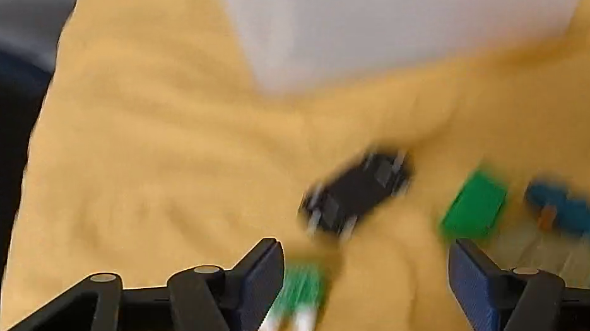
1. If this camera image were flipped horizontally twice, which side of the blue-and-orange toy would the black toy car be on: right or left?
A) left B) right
A)
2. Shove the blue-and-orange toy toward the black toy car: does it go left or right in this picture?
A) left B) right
A)
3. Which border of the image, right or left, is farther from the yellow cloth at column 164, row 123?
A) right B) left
A)
